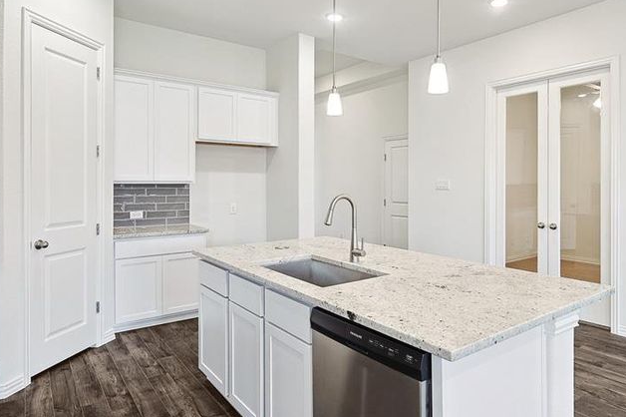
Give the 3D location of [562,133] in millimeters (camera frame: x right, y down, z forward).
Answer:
(2385, -719, 3943)

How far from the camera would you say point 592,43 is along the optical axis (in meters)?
3.58

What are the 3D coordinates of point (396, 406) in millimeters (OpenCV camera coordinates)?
(269, 629, 1400)

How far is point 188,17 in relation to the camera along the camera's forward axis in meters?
4.28

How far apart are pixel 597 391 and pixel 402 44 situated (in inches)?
150

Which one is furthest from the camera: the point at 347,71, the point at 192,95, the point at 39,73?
the point at 347,71

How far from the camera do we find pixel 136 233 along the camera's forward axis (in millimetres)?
4002

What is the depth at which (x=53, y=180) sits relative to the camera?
315 centimetres

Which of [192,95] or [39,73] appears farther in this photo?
[192,95]

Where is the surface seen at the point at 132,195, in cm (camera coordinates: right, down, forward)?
(-173, -14, 441)

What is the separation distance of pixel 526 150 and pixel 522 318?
3348mm

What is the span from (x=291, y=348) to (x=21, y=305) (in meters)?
2.00

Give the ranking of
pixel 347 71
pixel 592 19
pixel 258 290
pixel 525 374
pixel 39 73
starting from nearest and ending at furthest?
pixel 525 374, pixel 258 290, pixel 39 73, pixel 592 19, pixel 347 71

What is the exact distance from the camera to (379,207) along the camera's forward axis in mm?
6735

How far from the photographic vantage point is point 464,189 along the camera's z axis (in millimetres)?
4774

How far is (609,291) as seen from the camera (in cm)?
172

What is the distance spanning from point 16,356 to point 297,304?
213 cm

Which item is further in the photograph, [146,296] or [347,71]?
[347,71]

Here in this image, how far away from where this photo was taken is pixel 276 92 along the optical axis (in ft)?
16.2

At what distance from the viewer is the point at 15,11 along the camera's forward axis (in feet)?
9.32

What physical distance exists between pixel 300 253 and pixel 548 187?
2775 millimetres

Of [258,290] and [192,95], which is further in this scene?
[192,95]

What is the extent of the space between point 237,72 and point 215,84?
635mm
